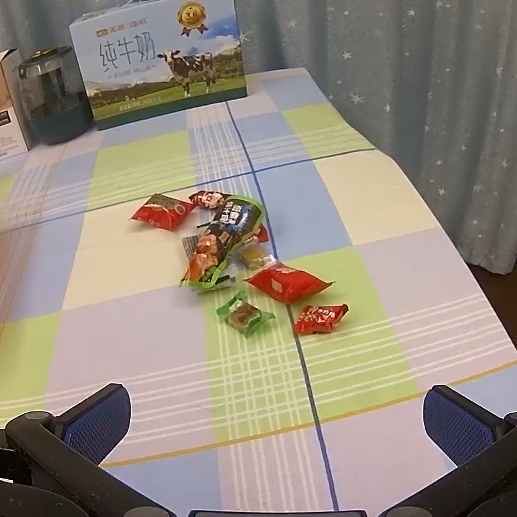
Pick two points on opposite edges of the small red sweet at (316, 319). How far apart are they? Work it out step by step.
Real size ≈ 4.0 cm
Edges: (295, 321), (344, 318)
Size in the image = sqrt((344 - 295)^2 + (321 - 318)^2) = 49 px
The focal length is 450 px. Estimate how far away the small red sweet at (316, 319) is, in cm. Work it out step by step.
Depth = focal length * real size / size in the image = 450 * 4.0 / 49 = 36.7 cm
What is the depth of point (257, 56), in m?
0.89
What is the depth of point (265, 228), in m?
0.46
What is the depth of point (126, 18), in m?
0.61
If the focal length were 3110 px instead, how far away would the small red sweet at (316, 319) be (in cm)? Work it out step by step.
Depth = focal length * real size / size in the image = 3110 * 4.0 / 49 = 253.9 cm
